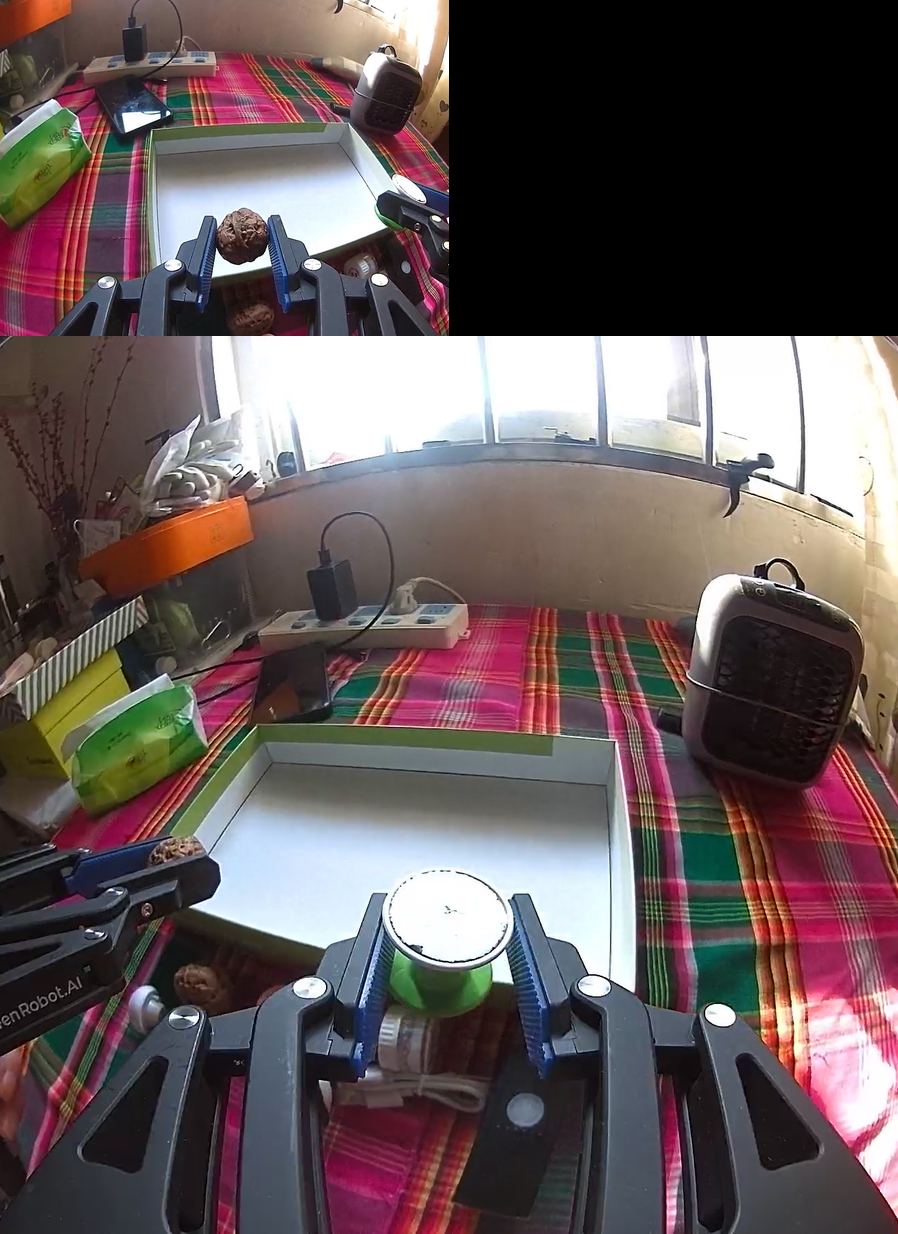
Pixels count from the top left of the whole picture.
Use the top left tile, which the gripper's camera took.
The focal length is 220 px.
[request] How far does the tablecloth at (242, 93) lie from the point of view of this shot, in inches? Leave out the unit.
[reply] 13.5
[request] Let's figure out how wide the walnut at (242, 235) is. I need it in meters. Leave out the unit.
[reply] 0.027
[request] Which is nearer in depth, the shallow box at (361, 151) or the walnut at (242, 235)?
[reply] walnut
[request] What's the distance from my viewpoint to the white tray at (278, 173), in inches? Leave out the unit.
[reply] 9.2
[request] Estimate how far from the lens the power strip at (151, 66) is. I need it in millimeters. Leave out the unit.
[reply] 334
